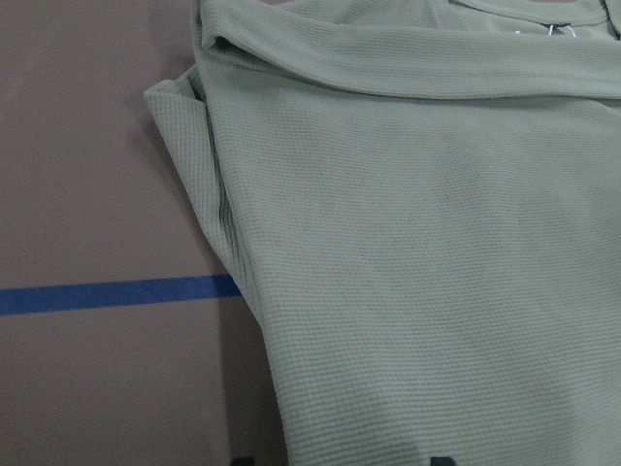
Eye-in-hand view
| estimated depth of point x=535, y=212 | 25.7 cm |
| point x=261, y=409 depth from viewpoint | 17.6 cm |
| point x=172, y=342 distance from viewpoint | 17.7 cm |
| point x=110, y=113 vs point x=500, y=226 farther | point x=500, y=226 |
